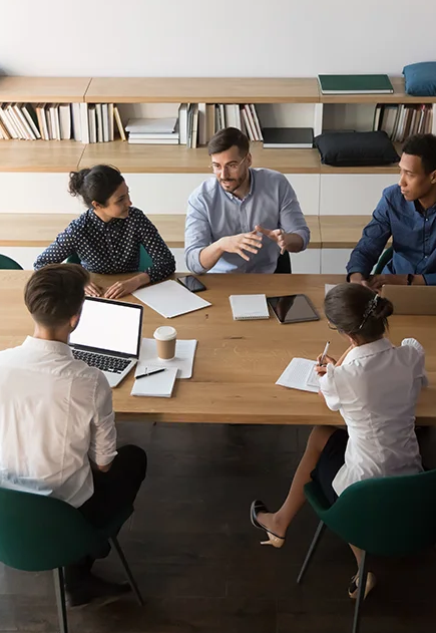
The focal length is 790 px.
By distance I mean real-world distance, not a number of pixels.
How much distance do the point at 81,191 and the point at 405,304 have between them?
4.58 feet

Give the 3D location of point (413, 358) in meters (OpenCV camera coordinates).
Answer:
(0.61, 0.13, 2.46)

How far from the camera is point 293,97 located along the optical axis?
4.65 meters

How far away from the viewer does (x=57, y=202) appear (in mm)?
4894

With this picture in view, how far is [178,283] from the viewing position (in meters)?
3.34

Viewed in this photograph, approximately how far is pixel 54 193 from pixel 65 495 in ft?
9.18

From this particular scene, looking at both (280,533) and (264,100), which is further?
(264,100)

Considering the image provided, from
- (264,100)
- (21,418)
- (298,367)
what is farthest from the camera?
(264,100)

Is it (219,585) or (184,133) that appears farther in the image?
(184,133)

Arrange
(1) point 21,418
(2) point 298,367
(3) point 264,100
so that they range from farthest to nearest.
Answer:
1. (3) point 264,100
2. (2) point 298,367
3. (1) point 21,418

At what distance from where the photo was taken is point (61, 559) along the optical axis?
2.40 m

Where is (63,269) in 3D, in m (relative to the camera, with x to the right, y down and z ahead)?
(-0.47, -0.14, 2.42)

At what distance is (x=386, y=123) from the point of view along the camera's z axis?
193 inches

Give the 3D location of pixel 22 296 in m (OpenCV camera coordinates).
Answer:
(-0.79, -0.08, 3.21)

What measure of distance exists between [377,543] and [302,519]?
78 centimetres

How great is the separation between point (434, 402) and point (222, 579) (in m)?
1.05

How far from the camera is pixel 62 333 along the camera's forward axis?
7.69 feet

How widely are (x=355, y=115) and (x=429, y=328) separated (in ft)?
7.91

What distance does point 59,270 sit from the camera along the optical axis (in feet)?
7.86

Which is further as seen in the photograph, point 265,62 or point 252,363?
point 265,62

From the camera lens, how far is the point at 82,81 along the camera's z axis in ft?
16.3

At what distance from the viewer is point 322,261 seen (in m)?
4.78

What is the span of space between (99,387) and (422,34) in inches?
141
